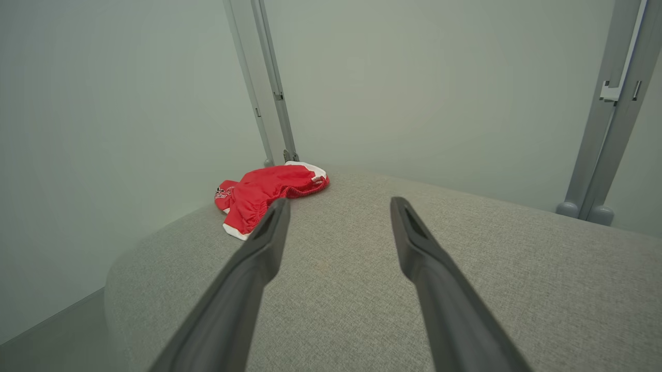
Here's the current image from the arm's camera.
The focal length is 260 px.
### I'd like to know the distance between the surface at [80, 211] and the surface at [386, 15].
807mm

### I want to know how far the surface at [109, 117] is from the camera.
557mm

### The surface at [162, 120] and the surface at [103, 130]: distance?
125mm

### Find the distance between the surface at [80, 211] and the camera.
548mm

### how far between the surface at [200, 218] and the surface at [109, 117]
374mm

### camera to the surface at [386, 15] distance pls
547mm

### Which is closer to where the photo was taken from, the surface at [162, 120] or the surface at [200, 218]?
The surface at [200, 218]

